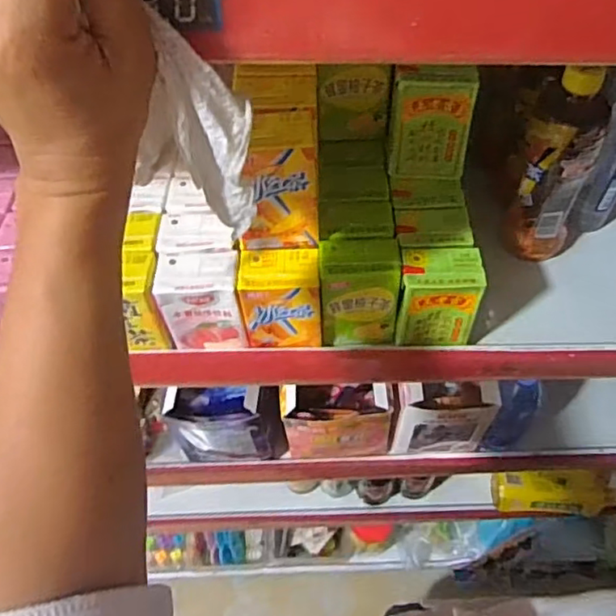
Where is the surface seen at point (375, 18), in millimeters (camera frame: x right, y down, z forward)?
(29, -123, 231)

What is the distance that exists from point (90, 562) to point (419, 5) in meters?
0.27

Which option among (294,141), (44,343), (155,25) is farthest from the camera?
(294,141)

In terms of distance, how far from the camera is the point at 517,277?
2.158 feet

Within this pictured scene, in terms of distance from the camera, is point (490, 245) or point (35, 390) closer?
point (35, 390)

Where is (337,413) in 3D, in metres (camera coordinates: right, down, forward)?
(0.037, 0.120, 0.698)

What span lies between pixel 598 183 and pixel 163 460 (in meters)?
0.63

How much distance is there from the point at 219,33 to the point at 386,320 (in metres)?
0.31

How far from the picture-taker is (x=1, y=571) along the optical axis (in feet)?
0.83

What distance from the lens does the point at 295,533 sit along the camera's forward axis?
120.1 cm

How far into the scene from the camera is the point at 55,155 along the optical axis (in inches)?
9.48

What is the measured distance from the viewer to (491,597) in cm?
120.5

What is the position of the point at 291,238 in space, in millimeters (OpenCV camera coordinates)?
(-12, -59, 471)

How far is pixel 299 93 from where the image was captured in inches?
16.17

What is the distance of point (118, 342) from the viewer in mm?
284

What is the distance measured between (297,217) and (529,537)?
102.3cm

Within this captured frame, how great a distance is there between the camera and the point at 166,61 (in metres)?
0.24

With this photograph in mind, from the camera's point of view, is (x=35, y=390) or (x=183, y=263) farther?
(x=183, y=263)

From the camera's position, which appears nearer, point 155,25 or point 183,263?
point 155,25

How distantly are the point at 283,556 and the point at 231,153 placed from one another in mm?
1099

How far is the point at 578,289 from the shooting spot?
2.225 feet

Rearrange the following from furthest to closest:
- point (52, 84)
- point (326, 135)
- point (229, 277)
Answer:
point (326, 135), point (229, 277), point (52, 84)

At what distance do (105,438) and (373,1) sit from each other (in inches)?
8.81
